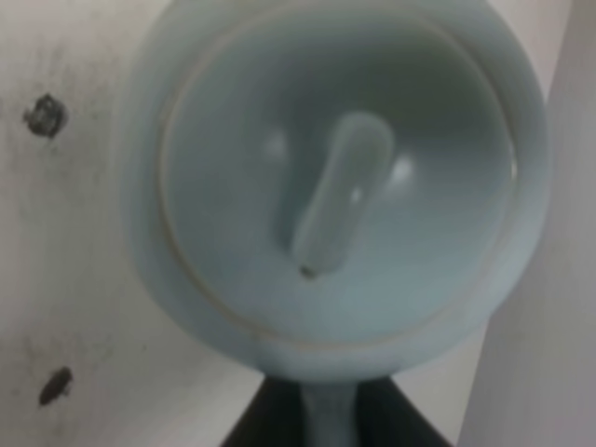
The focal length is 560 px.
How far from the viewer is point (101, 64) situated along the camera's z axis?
0.154 m

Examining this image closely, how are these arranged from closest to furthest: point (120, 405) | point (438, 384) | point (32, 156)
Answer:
point (32, 156) < point (120, 405) < point (438, 384)

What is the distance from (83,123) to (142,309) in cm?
6.7

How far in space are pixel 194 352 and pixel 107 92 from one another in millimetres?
103

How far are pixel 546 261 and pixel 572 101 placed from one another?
0.119 metres

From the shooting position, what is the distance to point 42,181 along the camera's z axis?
0.152 metres

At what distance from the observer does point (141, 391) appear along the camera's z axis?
0.664 feet

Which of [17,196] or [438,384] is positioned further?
[438,384]

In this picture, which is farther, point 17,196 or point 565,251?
point 565,251

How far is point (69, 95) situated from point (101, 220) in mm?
37

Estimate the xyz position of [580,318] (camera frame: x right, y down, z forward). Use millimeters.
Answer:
(205, 66, 409)

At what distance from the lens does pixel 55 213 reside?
6.19 inches

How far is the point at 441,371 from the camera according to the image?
1.350 feet

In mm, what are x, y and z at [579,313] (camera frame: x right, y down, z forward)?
(205, 62, 410)

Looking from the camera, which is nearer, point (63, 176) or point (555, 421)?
point (63, 176)

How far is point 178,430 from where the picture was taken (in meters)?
0.222

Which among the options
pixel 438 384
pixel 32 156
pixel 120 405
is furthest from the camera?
pixel 438 384

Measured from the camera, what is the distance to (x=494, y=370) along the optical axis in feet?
1.526

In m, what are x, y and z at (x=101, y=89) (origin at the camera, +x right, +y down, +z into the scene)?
(-0.054, -0.038, 0.156)

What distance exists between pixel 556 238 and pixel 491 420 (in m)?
0.162

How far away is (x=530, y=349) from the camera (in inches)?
17.35

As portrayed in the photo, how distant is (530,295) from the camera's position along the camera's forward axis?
1.443 feet

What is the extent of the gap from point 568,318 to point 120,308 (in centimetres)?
34.9
